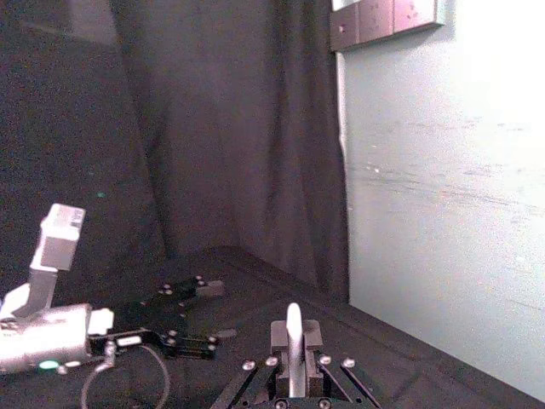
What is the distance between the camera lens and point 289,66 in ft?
2.501

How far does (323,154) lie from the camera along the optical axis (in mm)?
832

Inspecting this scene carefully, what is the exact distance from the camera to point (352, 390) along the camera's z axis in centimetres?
11.0

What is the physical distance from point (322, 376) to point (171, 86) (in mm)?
700

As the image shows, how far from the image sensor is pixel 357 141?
2.717ft

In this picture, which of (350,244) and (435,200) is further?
(350,244)

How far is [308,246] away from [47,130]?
64.2 cm

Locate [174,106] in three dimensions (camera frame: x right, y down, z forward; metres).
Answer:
(-0.209, -0.210, 0.717)

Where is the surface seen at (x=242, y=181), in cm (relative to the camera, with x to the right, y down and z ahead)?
(-7.2, -5.7, 81.1)

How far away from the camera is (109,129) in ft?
2.183

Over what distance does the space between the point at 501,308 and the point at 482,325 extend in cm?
6.1

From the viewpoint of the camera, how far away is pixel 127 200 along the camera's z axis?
27.95 inches

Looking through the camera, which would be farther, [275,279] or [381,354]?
[275,279]

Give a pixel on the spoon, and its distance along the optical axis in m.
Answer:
[294, 322], 0.145 m

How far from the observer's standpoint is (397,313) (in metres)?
0.854

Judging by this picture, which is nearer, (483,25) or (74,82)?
(483,25)

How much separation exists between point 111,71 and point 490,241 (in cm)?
80.2

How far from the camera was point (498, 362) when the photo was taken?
2.233 feet
